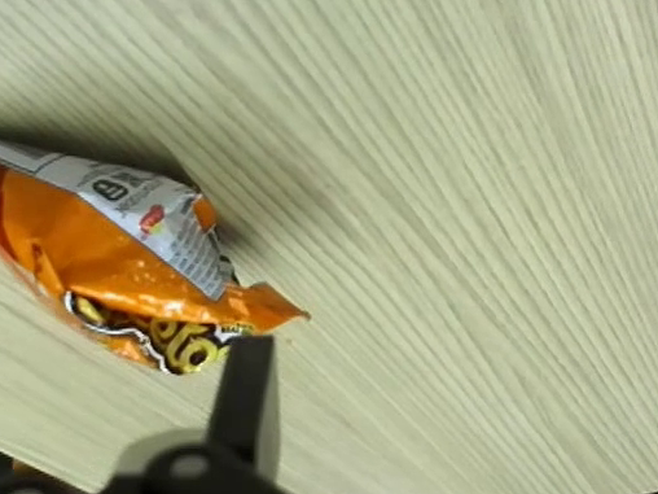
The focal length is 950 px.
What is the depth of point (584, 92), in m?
0.319
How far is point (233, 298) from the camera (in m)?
0.317
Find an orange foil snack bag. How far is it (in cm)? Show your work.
Position in the image: (95, 224)
Edges: (42, 294), (161, 175)
Size in pixels = sqrt((161 - 42)^2 + (294 - 175)^2) = 168 px
Actual size: about 5.4 cm
Depth = focal length * actual size / size in pixels = 950 * 5.4 / 168 = 30.5 cm
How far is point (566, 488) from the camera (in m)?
0.597
